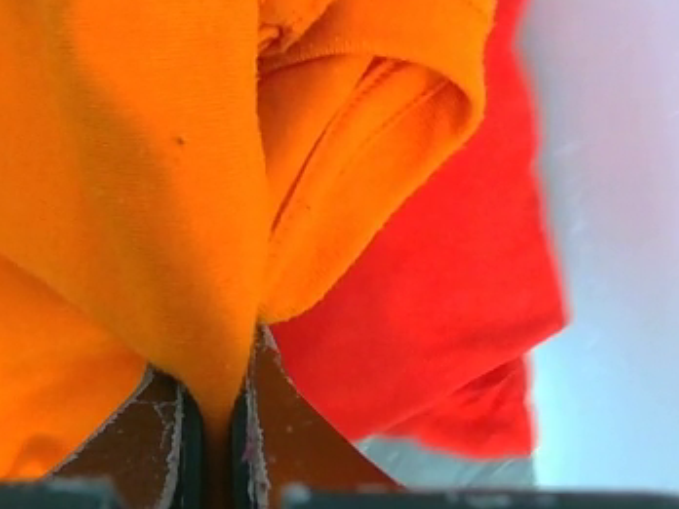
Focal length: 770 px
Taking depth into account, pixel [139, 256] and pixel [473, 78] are 3 inches apart.
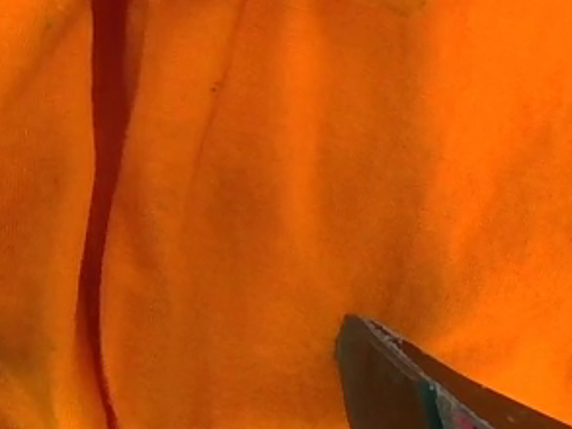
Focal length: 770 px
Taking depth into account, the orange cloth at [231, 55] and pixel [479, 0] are 2 inches apart.
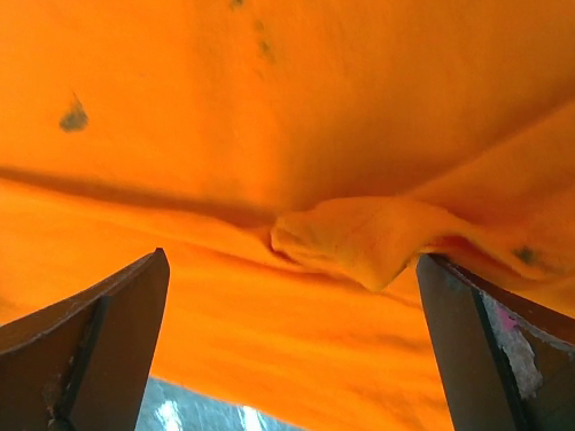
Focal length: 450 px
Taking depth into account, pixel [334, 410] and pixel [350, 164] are 5 inches apart.
